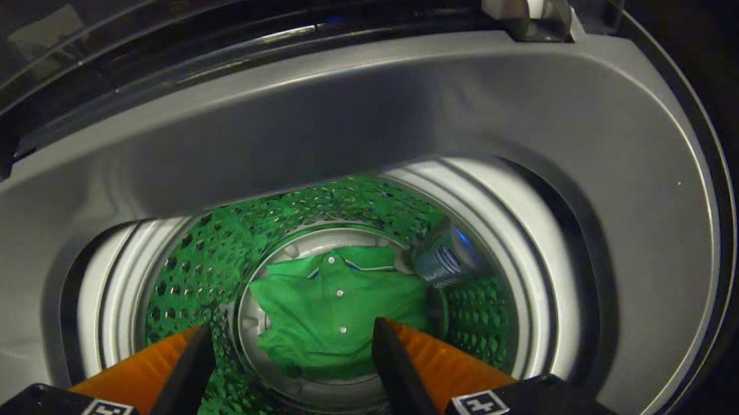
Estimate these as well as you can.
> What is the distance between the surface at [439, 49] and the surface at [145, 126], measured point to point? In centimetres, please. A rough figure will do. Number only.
10
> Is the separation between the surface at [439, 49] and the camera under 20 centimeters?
yes
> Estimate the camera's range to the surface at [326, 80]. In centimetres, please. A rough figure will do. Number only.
8
